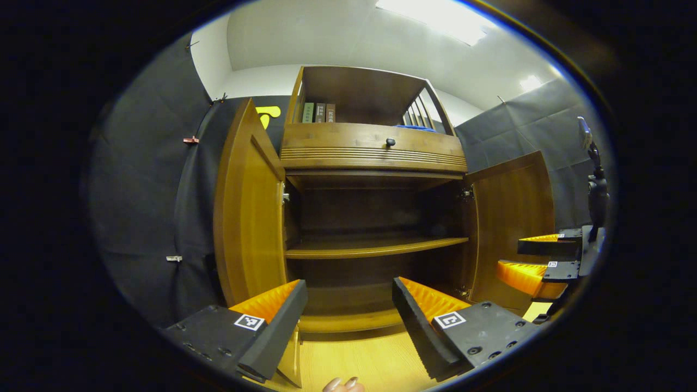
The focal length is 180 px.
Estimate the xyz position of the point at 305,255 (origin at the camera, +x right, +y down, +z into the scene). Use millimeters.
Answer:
(-94, 149, 373)

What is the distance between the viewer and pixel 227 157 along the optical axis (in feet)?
0.370

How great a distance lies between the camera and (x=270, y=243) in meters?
0.259

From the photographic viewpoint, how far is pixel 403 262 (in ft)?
2.438

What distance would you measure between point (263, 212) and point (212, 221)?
0.717 m

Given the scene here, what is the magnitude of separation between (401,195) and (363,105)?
605 mm

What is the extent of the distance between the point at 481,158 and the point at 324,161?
1.271 meters

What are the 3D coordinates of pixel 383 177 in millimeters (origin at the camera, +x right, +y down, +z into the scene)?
(100, -63, 463)

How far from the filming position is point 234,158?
12.2 cm

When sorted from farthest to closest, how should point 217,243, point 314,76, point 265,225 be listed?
1. point 314,76
2. point 265,225
3. point 217,243

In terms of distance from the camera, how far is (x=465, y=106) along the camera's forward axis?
176.8 cm

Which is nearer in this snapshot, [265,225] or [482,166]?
[265,225]

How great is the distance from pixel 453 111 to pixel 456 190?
1898 millimetres

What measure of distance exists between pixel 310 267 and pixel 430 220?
1.886 ft

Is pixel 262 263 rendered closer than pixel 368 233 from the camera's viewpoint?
Yes

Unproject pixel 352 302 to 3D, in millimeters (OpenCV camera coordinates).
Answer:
(24, 483, 591)

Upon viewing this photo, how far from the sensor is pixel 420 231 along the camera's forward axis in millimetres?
752

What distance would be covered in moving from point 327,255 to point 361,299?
0.426 meters

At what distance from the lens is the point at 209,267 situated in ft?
2.038

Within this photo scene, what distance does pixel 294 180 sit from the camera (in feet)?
1.738

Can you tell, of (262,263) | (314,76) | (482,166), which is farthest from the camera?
(482,166)

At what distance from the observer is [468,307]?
0.202 feet

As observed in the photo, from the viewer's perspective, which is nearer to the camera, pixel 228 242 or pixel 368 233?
pixel 228 242
